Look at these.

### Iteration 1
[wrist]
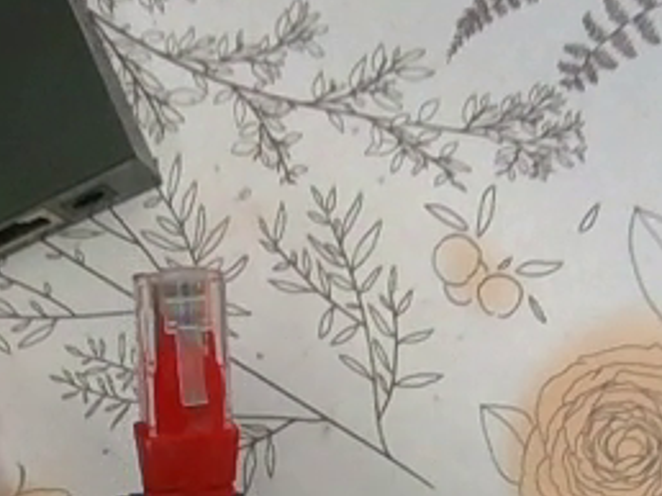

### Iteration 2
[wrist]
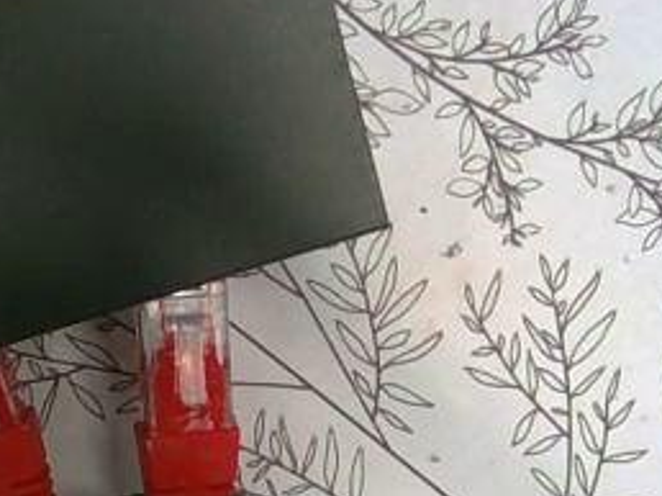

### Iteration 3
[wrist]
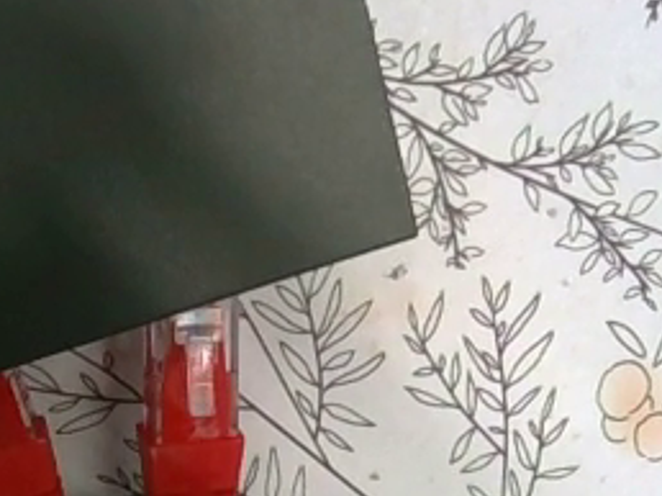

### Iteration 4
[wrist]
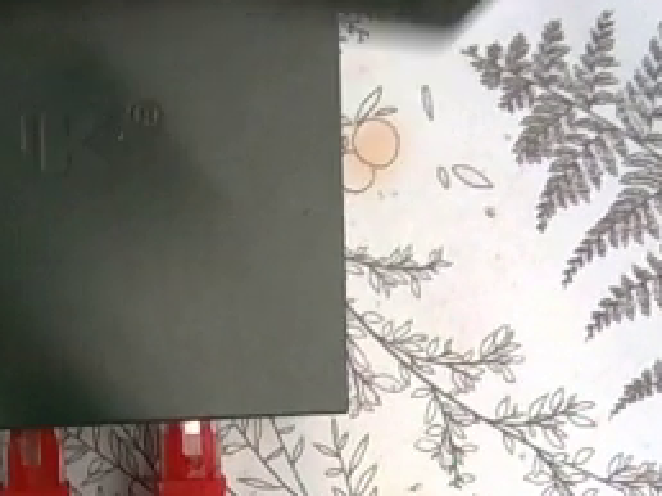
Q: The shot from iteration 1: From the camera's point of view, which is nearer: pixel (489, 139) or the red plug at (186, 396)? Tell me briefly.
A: The red plug at (186, 396), I think.
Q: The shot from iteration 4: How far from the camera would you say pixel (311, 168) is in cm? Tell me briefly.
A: Roughly 18.5 cm from the viewpoint.
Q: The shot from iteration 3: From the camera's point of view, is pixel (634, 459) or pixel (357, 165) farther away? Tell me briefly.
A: Pixel (634, 459), I'd say.
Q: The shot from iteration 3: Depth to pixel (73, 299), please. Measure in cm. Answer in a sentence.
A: Pixel (73, 299) sits about 11.4 cm away.
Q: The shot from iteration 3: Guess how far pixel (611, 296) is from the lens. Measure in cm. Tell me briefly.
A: About 16.0 cm from the camera.
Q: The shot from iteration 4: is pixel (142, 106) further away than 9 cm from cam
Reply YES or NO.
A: YES
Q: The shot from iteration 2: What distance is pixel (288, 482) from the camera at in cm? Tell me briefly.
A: Estimated at 15.2 cm.
